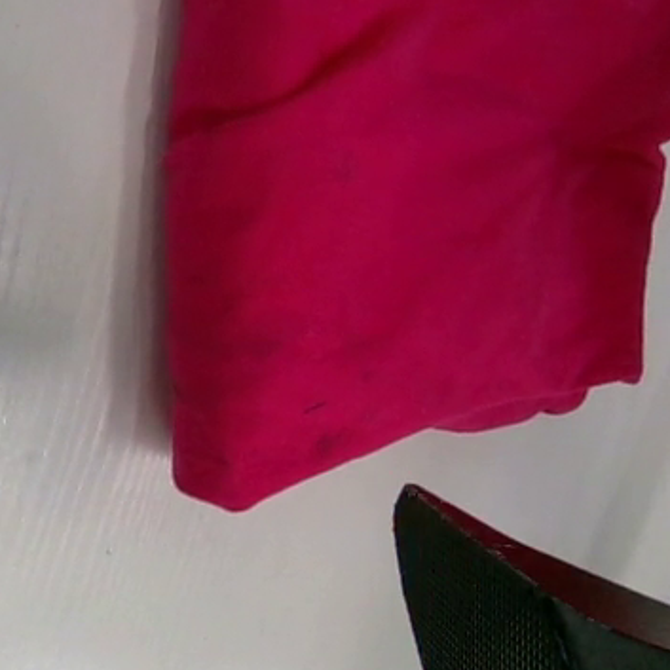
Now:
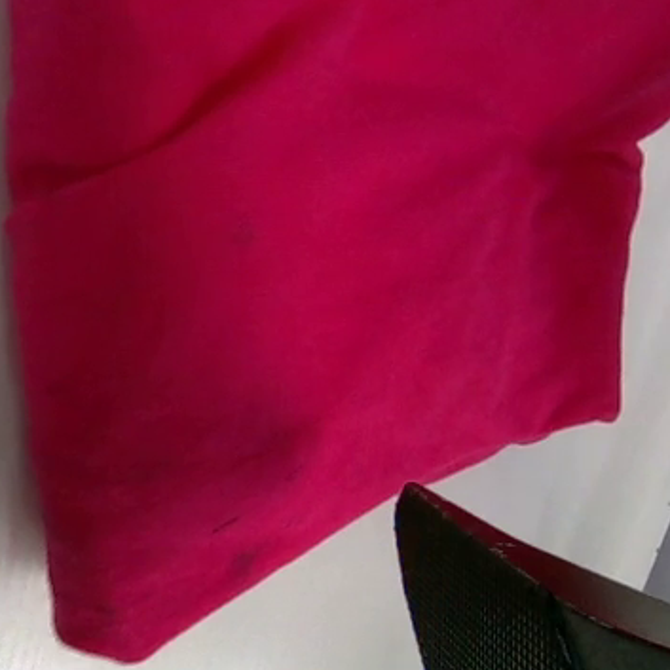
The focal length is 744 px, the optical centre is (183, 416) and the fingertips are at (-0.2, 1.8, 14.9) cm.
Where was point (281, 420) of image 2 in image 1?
[361, 330]
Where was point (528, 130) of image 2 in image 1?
[563, 125]
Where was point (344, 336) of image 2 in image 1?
[408, 275]
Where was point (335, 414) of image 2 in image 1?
[402, 333]
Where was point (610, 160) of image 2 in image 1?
[635, 159]
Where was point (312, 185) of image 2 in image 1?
[389, 150]
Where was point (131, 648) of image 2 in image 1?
[238, 498]
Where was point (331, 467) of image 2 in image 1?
[397, 379]
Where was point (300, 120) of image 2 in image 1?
[383, 99]
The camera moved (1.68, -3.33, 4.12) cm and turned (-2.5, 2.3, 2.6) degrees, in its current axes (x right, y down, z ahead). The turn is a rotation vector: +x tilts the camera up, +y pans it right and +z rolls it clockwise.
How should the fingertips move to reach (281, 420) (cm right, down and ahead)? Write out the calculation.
Same point in image 1: (361, 330)
Lens distortion: small
Corrected for the turn = (361, 330) rotated by (2.5, -2.3, -2.6) degrees = (326, 290)
Shift in y = 290 - 420 = -130 px
Pixels from centre = 290 - 416 = -126 px
Depth = (focal length · move down - pixels from centre · move ahead) / shift = (744 · (-3.33) - (-126) · 4.12) / (-130) = (-2477.52 - (-519.12)) / (-130) = -1958.4 / (-130) = 15.1 cm
Right of the camera = (x - centre x) · depth / focal length = (281 - 183) · 15.1 / 744 = 2.0 cm
Down from the camera = (y - centre y) · depth / focal length = (420 - 416) · 15.1 / 744 = 0.1 cm
Offset = (right, down, depth) - fingertips = (2.0, 0.1, 15.1) - (-0.2, 1.8, 14.9) = (2.2, -1.7, 0.2) cm
Would the fingertips close on that exact spot? maybe
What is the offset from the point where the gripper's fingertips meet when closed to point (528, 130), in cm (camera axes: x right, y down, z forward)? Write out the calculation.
Same point in image 1: (563, 125)
Lens distortion: small
Corrected for the turn = (563, 125) rotated by (2.5, -2.3, -2.6) degrees = (519, 77)
Shift in y = 77 - 130 = -53 px
Pixels from centre = 77 - 416 = -339 px
Depth = (focal length · move down - pixels from centre · move ahead) / shift = (744 · (-3.33) - (-339) · 4.12) / (-53) = (-2477.52 - (-1396.68)) / (-53) = -1080.84 / (-53) = 20.4 cm
Right of the camera ≈ 9.6 cm
Down from the camera ≈ -7.9 cm
Offset = (right, down, depth) - fingertips = (9.6, -7.9, 20.4) - (-0.2, 1.8, 14.9) = (9.8, -9.7, 5.5) cm
Would the fingertips close on that exact spot? no
